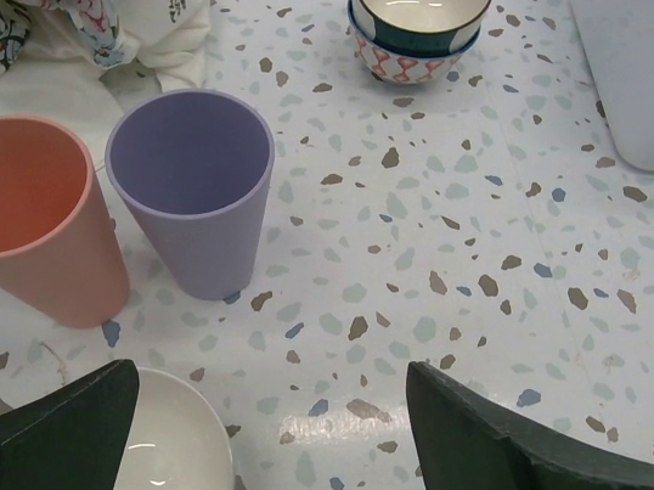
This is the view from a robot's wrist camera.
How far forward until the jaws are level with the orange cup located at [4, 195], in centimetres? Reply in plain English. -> The axial distance from the jaws to the orange cup located at [4, 195] is 14.9 cm.
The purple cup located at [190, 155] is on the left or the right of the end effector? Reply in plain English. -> To line up with the purple cup located at [190, 155], the gripper must shift left.
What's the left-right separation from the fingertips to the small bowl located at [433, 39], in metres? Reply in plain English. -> Centering the tool tip on the small bowl located at [433, 39] calls for a sideways translation of 0.118 m right.
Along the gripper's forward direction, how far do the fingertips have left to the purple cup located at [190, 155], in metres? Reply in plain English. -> The forward distance from the fingertips along the approach axis to the purple cup located at [190, 155] is 0.181 m.
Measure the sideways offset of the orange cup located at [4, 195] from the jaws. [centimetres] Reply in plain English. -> The sideways correction needed to align the end effector with the orange cup located at [4, 195] is 16.3 cm left.
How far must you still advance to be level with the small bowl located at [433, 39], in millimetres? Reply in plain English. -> The forward offset of the small bowl located at [433, 39] from the gripper's fingertips along the gripper's axis is 316 mm.
